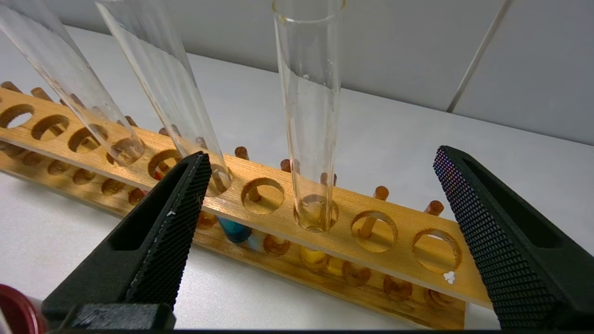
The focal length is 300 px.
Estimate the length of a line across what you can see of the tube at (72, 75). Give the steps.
Real size ≈ 1.8 cm
Edge pixels: (55, 91), (88, 63)
Size in pixels = √((88 − 55)² + (91 − 63)²) = 43 px
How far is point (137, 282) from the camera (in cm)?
7.1
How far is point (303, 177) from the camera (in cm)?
12.1
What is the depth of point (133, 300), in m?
0.068
